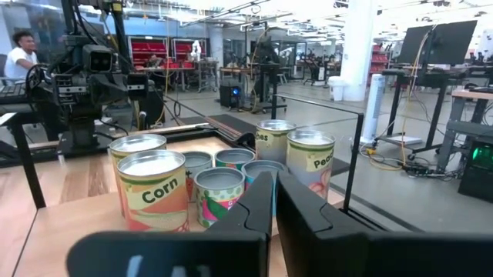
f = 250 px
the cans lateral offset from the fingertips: left 0.105 metres
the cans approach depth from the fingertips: 0.115 metres
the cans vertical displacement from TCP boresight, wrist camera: down 0.079 metres
